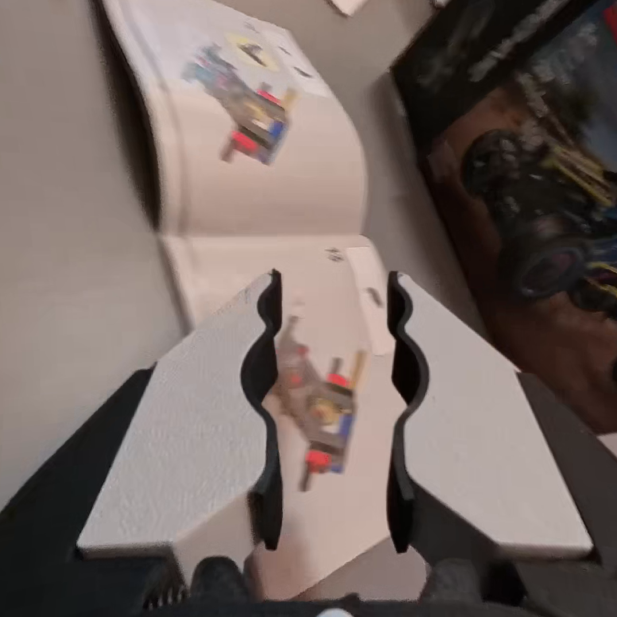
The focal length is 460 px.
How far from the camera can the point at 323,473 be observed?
0.18 metres

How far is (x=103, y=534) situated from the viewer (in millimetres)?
65

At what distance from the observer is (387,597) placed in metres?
0.18

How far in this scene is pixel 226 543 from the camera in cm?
6.9

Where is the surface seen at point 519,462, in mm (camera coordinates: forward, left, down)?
(72, -34, 25)

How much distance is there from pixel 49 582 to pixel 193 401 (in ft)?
0.11

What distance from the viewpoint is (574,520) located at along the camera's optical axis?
63mm

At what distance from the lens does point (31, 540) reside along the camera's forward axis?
0.06 meters

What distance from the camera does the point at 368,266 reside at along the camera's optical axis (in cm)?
22.8

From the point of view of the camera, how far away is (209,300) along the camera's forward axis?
7.01 inches

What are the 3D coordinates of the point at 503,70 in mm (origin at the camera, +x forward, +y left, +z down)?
(242, -105, -126)

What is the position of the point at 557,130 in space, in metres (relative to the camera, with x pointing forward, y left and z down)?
(0.224, -0.124, -0.088)

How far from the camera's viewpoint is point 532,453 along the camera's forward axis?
7.3cm
